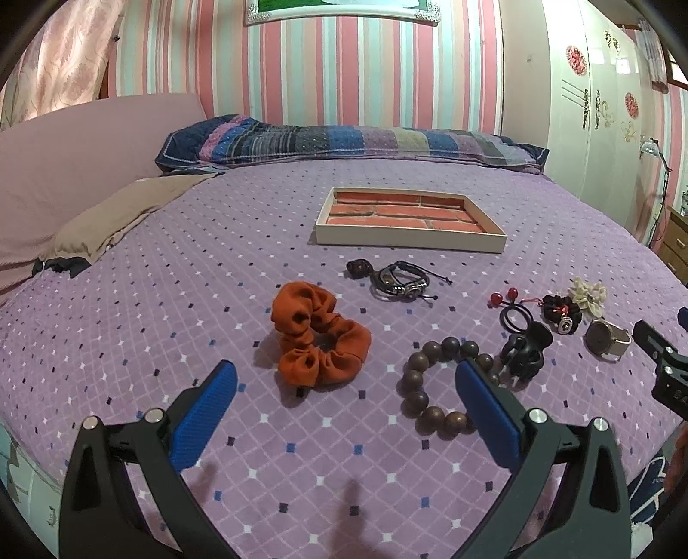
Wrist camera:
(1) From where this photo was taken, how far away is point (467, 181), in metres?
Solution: Approximately 0.832 m.
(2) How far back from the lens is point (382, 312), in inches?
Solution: Close to 11.4 in.
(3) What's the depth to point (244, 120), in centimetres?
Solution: 142.6 cm from the camera.
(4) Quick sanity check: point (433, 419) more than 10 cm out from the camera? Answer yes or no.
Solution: Yes
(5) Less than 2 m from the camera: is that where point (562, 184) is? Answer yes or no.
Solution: Yes
